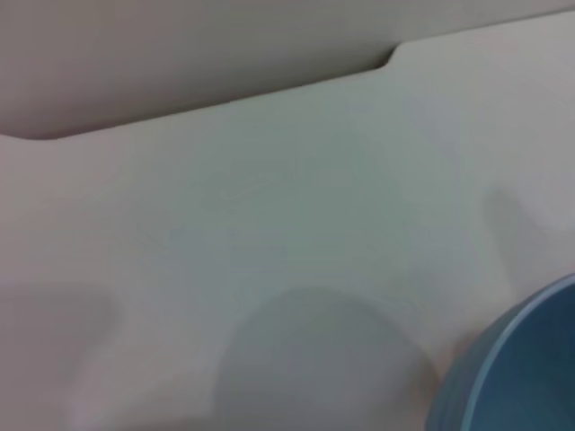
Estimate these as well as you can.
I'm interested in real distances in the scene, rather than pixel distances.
The estimated distance from the point at (100,339) to the point at (144,415) is 0.04 meters.
In this photo, of the point at (319,314) and the point at (278,160), the more distant one is the point at (278,160).
In this photo, of the point at (100,339) and the point at (172,243), the one closer to the camera is the point at (100,339).
